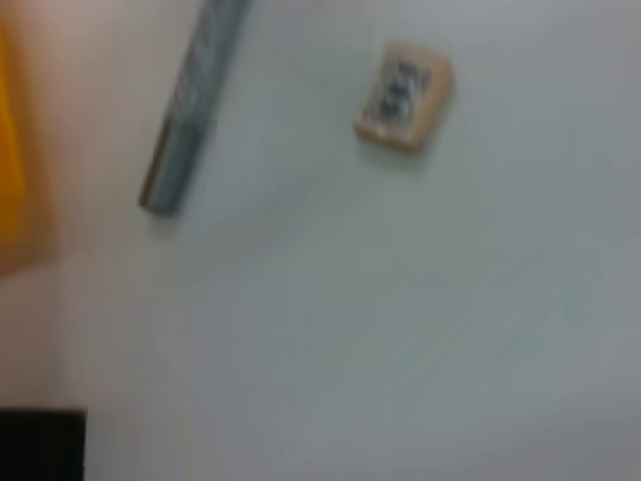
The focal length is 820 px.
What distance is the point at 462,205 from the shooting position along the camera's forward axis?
0.878 feet

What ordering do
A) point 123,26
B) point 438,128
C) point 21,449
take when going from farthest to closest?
point 123,26
point 438,128
point 21,449

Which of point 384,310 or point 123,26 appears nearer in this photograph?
point 384,310

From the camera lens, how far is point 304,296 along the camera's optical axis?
0.898 ft

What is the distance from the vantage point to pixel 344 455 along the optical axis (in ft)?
0.847

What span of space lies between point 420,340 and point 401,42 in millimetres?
104

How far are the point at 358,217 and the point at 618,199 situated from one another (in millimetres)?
80

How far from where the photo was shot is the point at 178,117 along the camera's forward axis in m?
0.288

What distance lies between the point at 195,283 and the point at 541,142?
0.407 feet

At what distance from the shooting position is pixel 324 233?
0.277m

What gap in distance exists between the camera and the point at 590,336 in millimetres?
248

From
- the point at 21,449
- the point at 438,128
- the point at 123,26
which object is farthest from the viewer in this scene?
the point at 123,26

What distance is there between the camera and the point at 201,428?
272 mm

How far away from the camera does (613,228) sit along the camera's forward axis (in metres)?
0.254

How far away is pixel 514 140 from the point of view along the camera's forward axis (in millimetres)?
269

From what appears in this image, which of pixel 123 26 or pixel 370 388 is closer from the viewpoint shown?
pixel 370 388

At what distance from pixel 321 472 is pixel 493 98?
0.133 m

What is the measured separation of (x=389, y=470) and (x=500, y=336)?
0.174 feet

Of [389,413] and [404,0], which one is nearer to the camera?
[389,413]

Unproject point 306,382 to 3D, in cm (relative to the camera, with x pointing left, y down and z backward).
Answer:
(0.4, 4.6, -26.7)

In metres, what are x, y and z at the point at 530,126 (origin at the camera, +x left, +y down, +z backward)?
(-0.067, -0.037, -0.268)

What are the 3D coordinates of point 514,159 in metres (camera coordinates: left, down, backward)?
(-0.062, -0.026, -0.267)

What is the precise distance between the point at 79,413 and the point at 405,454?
0.111 meters
